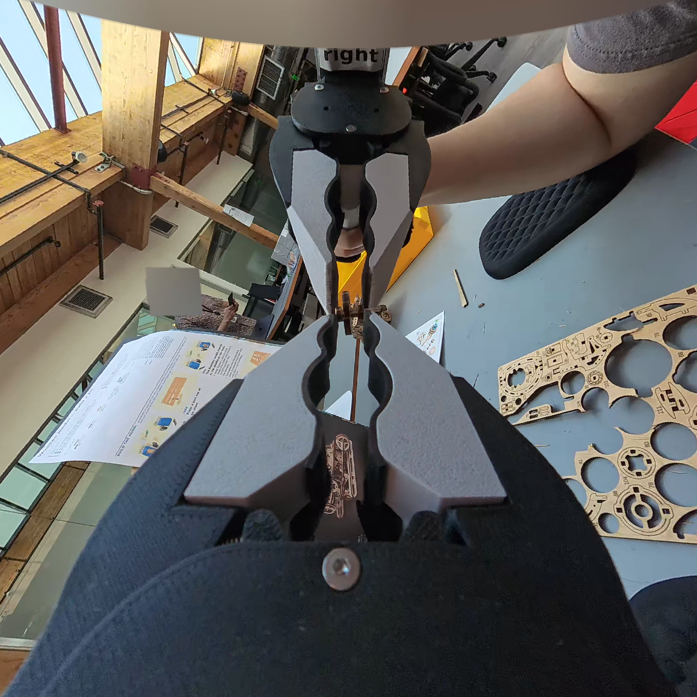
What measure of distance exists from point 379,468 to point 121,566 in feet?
0.161

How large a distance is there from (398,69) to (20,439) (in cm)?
448.6

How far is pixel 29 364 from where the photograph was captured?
363.1 centimetres

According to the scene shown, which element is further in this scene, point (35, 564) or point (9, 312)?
point (9, 312)

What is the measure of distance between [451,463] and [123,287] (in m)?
5.739

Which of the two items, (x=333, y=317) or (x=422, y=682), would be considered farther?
(x=333, y=317)

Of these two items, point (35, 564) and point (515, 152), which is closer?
point (515, 152)

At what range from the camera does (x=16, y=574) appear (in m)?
3.207

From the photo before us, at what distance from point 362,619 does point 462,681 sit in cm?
1.4

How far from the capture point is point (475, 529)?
0.059 meters

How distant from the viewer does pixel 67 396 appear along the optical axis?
11.951 feet

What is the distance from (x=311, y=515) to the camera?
0.437m

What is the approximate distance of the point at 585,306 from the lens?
12.08 inches

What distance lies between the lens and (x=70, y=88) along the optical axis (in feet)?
13.886

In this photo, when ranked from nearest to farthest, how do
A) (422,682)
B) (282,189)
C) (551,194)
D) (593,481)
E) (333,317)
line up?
(422,682), (333,317), (282,189), (593,481), (551,194)

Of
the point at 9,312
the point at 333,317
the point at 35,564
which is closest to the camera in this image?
the point at 333,317

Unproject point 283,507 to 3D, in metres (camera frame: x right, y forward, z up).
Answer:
(-0.014, 0.071, -0.035)

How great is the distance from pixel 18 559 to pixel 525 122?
511.4 cm

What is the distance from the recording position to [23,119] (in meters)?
3.844

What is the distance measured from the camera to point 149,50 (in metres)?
3.395

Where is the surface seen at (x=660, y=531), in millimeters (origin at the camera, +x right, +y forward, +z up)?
(197, 201, -115)

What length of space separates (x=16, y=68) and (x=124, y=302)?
2.697 meters

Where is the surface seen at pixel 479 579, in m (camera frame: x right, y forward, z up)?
(0.020, 0.049, -0.035)
